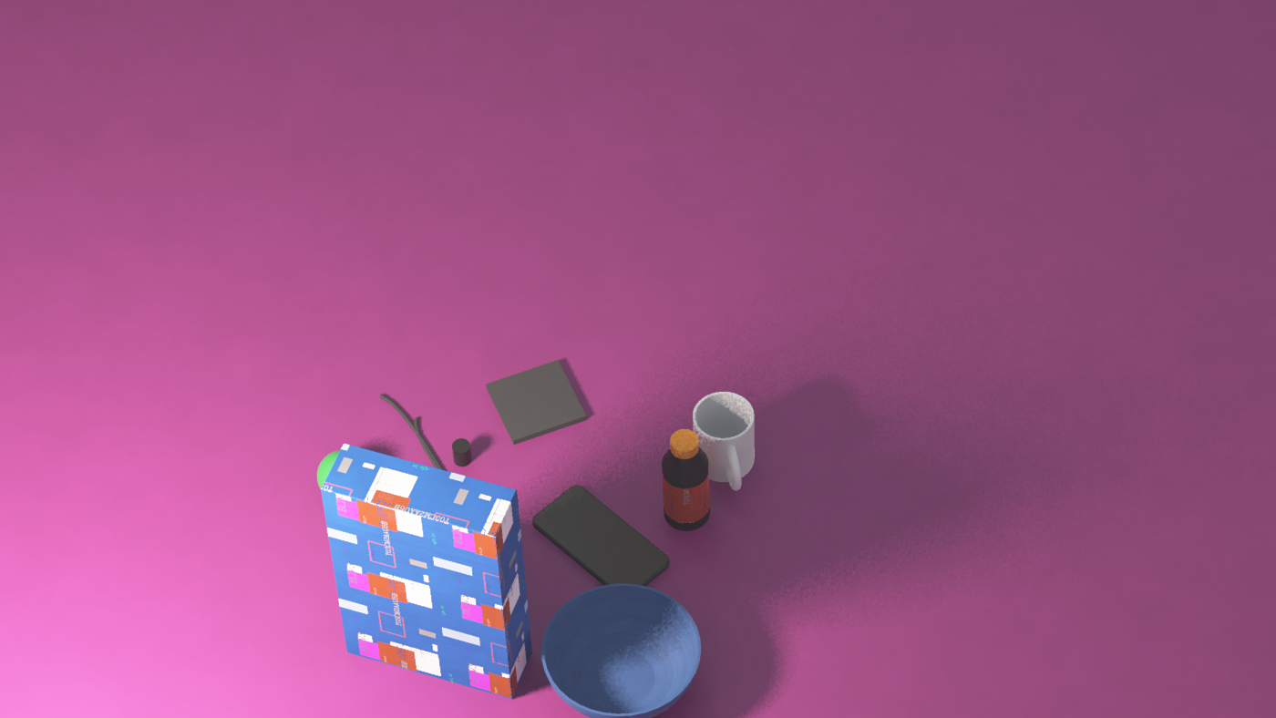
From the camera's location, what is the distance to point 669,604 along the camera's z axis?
12.920 ft

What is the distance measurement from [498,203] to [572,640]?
633 mm

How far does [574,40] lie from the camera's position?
4515 millimetres

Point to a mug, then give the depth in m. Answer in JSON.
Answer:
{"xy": [725, 435], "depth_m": 4.132}

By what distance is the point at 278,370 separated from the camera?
4.213 metres

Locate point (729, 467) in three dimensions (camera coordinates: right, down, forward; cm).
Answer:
(9.9, 11.8, 407.8)

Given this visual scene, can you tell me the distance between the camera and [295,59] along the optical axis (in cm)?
450.9

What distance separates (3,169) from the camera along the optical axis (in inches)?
173.74

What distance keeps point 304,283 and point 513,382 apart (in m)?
0.287

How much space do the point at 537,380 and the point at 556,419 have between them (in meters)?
0.060

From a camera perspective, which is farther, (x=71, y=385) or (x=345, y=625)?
(x=71, y=385)

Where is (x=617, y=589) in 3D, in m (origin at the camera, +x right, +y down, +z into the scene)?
(-0.021, 0.242, 3.949)

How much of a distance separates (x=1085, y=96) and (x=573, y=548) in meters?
0.880

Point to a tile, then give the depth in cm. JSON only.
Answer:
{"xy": [536, 402], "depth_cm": 416.4}

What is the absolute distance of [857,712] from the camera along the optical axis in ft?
12.820

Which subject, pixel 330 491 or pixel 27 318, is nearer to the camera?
pixel 330 491

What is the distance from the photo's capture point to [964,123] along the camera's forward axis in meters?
4.413

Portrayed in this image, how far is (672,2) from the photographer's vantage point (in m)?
4.549
